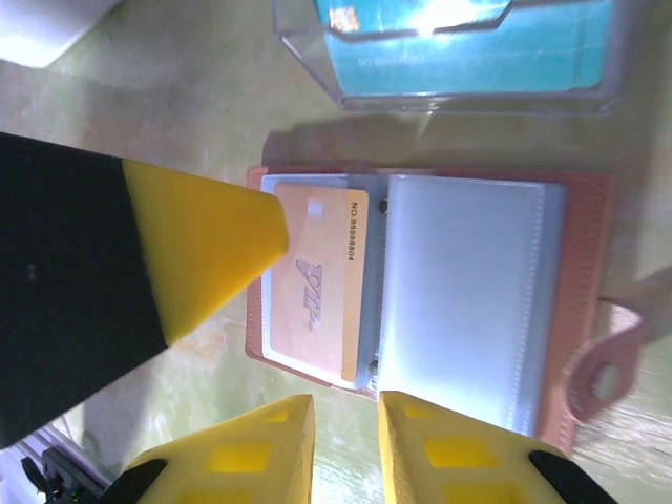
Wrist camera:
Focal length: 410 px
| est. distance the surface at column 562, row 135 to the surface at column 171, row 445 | 142 millimeters |
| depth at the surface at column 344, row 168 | 185 millimeters |
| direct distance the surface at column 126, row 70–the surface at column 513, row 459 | 315 millimeters |
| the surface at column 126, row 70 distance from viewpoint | 275 millimeters |
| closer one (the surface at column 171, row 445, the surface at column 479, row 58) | the surface at column 171, row 445 |
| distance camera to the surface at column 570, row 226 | 136 millimeters |
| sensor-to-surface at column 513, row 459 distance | 62 millimeters |
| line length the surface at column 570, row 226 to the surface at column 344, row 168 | 94 millimeters |
